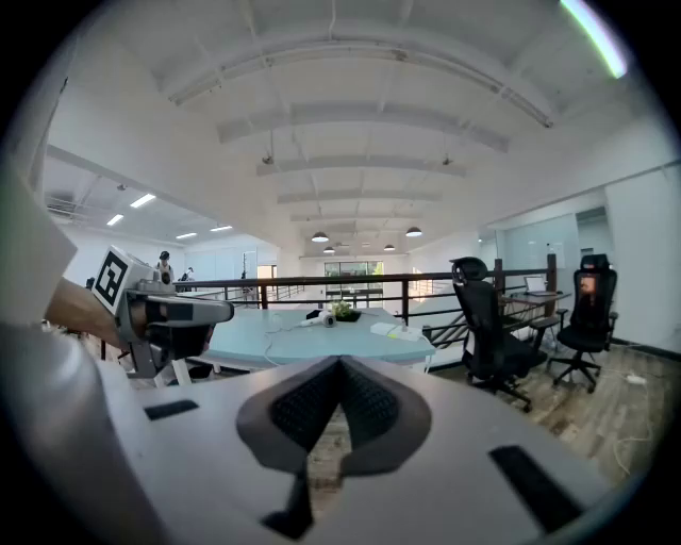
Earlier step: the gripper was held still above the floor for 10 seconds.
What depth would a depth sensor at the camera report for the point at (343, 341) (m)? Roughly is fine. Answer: 0.66
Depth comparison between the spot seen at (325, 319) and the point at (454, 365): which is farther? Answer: point at (454, 365)
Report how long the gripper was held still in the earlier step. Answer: 10 seconds
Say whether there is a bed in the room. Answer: No, there isn't.
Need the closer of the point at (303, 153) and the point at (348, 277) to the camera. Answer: point at (348, 277)
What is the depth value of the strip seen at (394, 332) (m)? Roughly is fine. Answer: 0.67
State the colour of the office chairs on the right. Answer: Black
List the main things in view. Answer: A gripper, a table with a plant on it, office chairs, a railing, a laptop, ceiling lights and a hand-held device with a square marker.
